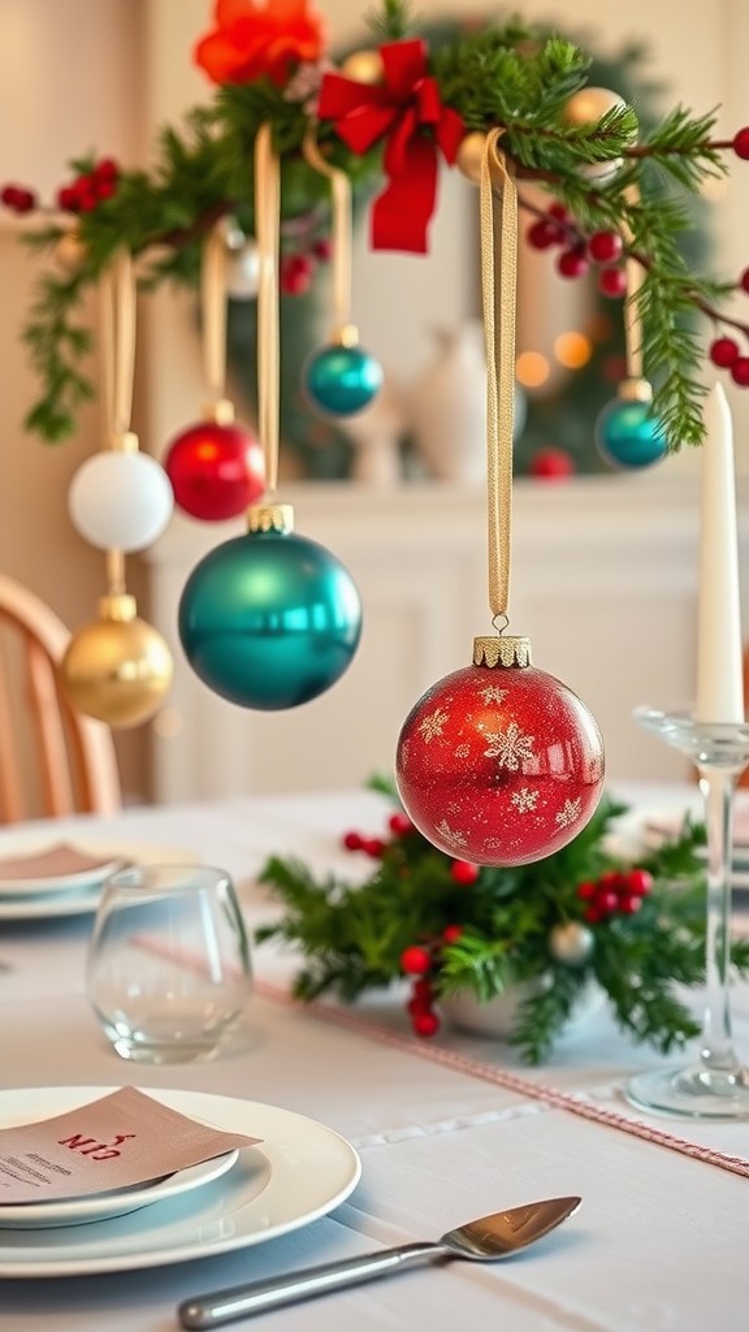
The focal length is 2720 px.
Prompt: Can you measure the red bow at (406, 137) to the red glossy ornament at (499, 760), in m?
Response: around 0.393 m

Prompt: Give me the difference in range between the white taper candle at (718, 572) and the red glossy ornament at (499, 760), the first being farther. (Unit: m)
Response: around 0.142 m

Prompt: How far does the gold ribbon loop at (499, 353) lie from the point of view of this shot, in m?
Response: around 0.953 m

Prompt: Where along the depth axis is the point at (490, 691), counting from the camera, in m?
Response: around 0.949 m

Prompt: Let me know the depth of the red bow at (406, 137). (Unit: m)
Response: around 1.225 m

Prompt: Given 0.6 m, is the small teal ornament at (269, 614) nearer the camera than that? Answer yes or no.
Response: no

